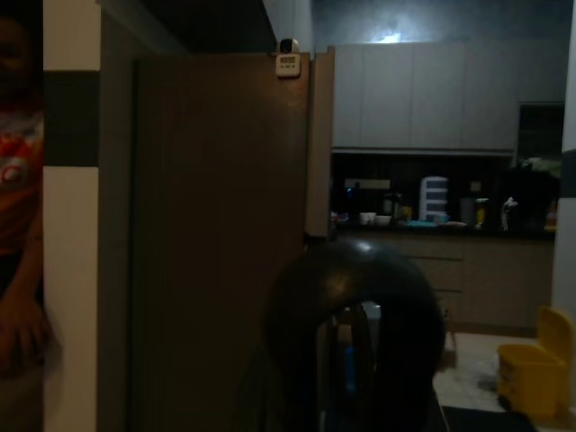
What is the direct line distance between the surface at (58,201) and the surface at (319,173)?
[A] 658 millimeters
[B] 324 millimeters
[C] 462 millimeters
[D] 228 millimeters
A

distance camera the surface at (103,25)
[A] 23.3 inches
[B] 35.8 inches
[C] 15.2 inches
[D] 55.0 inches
B

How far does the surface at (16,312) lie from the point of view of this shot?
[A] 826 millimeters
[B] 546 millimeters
A

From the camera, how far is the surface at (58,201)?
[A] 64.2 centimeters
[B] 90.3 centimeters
B

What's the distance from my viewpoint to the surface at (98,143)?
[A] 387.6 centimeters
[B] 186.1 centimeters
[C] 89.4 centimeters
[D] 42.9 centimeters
C

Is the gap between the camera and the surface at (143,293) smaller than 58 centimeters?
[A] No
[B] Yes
A

